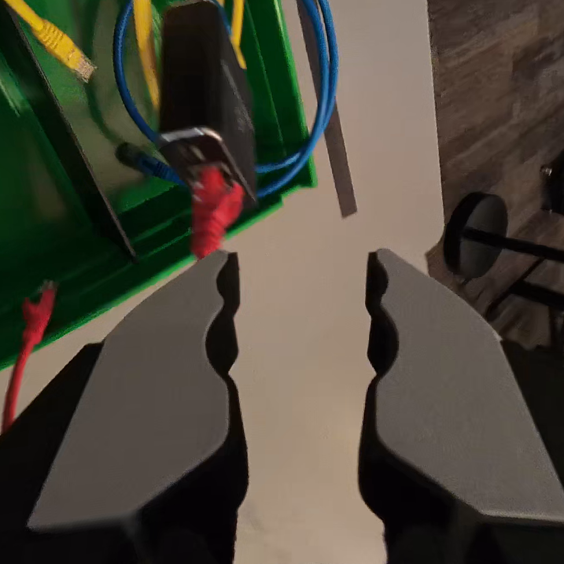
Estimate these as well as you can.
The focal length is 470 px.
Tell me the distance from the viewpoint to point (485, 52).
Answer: approx. 171.0 cm
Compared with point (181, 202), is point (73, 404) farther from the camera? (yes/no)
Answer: no
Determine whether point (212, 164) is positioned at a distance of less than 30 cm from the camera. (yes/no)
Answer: yes
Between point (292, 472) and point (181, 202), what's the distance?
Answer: approx. 45.4 cm
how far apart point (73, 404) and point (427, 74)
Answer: approx. 56.6 cm
